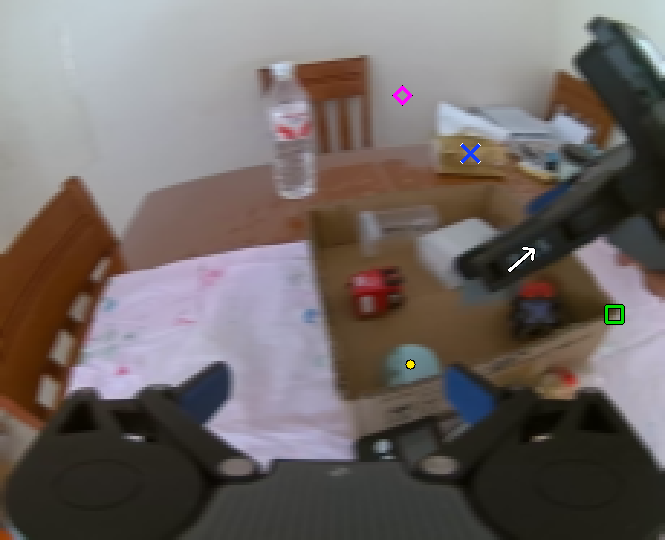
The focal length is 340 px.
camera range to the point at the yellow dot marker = 26.4 centimetres
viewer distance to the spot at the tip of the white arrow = 13.4 centimetres
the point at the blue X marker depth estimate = 54.3 centimetres
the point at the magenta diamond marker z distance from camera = 122.3 centimetres
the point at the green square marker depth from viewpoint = 21.7 centimetres
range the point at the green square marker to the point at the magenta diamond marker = 124.4 centimetres
